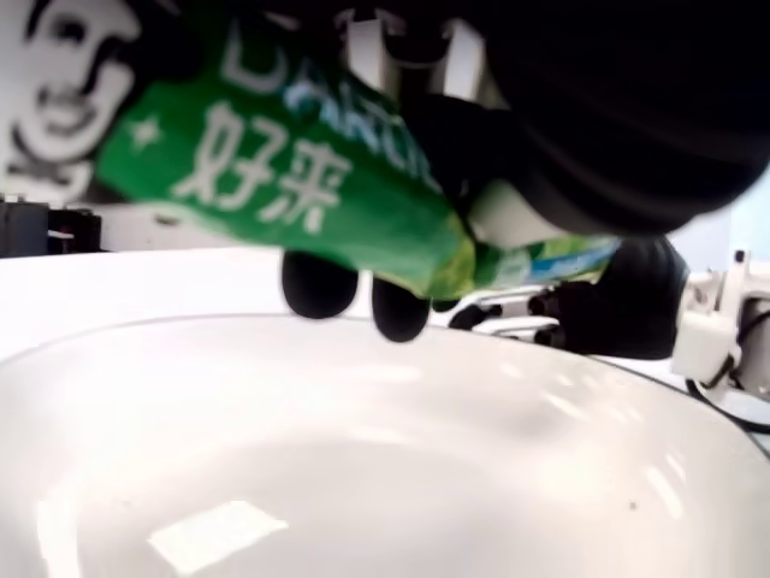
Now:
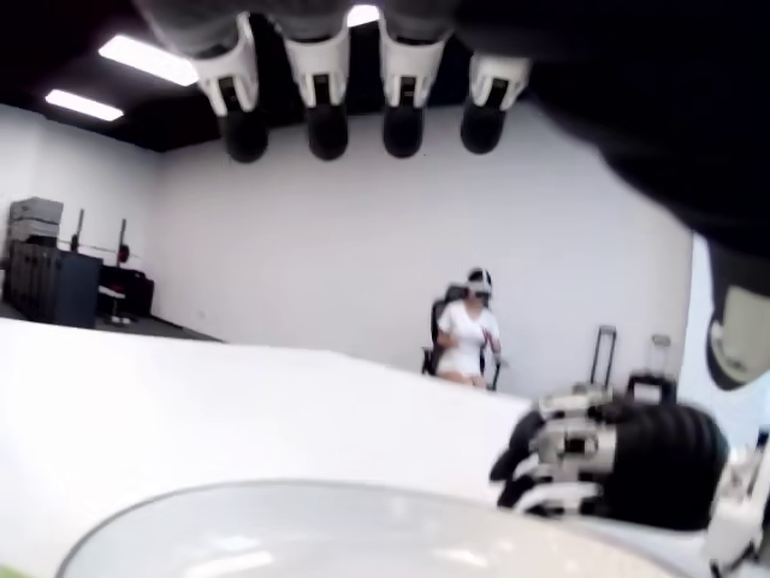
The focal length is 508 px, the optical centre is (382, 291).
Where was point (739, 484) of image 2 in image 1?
[704, 300]
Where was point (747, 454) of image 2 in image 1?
[708, 273]
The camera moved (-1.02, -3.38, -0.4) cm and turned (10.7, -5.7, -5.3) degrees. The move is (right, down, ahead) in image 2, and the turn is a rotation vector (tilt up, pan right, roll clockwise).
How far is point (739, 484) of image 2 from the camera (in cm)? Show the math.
In image 1: (704, 300)
Lens distortion: too large to triangulate
Depth by eye: about 13.9 cm
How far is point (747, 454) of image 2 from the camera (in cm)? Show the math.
In image 1: (708, 273)
Lens distortion: too large to triangulate
Depth by eye: about 15.4 cm
